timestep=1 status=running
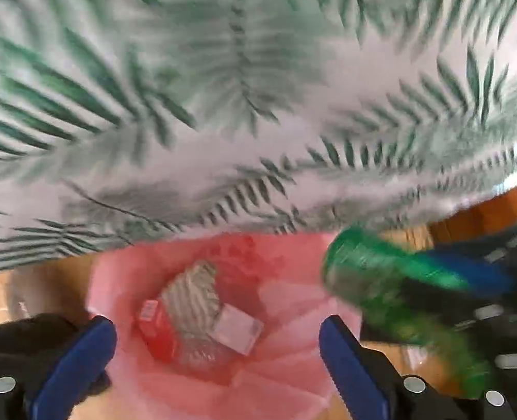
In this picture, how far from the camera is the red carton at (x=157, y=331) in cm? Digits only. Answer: 43.9
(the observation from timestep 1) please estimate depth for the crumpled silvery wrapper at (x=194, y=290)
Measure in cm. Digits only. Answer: 50.1
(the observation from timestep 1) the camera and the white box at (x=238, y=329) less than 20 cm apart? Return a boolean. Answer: false
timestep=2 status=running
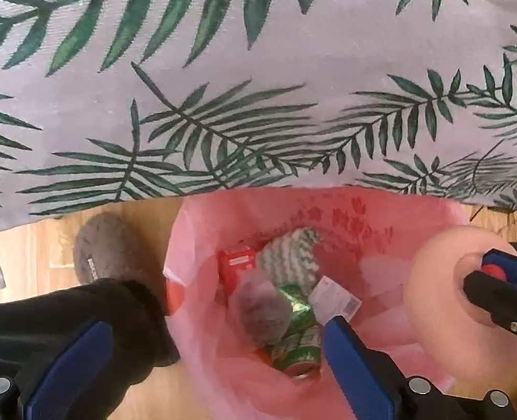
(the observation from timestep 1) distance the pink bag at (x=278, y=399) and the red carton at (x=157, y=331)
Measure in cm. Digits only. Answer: 21.3
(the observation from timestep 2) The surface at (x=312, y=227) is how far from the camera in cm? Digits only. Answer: 45.5
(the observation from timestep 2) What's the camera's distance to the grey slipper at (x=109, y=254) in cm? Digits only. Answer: 43.8
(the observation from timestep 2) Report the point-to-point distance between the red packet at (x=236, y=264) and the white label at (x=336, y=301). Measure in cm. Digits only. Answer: 17.4
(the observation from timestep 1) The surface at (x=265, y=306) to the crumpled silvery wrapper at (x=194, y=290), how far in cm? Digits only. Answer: 12.1
